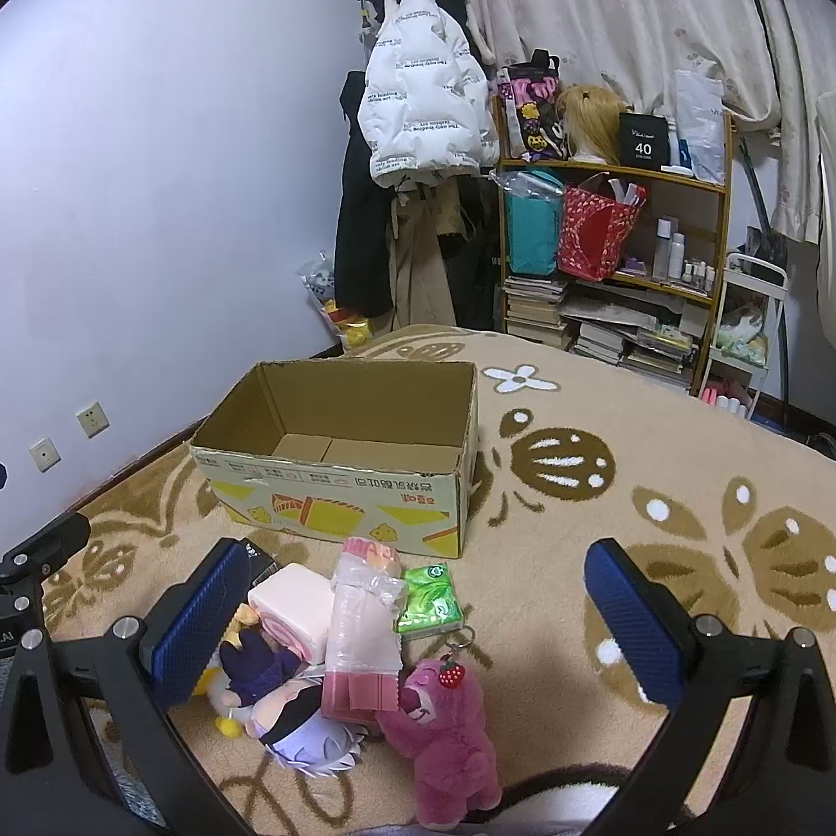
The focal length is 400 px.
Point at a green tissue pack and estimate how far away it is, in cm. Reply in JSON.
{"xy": [431, 611], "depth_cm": 27.1}
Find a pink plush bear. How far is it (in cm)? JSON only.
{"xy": [438, 721], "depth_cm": 18.8}
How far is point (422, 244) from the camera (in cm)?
119.1
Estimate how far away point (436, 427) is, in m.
0.426
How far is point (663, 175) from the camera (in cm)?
74.5
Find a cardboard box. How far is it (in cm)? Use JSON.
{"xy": [346, 448], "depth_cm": 45.8}
